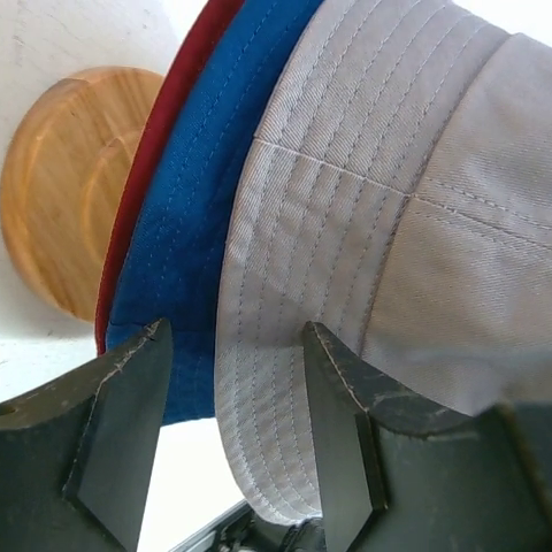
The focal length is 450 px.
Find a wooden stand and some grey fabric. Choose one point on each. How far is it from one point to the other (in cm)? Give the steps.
Wooden stand: pixel (75, 140), depth ≈ 22.6 cm
Grey fabric: pixel (430, 209), depth ≈ 12.4 cm
Offset across the image ≈ 14.7 cm
Depth offset = 22.6 - 12.4 = 10.2 cm
Distance = √(offset across the image² + depth offset²) = √(14.7² + 10.2²) = 17.9 cm
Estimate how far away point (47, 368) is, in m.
0.273
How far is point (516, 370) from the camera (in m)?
0.131
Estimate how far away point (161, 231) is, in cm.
13.4
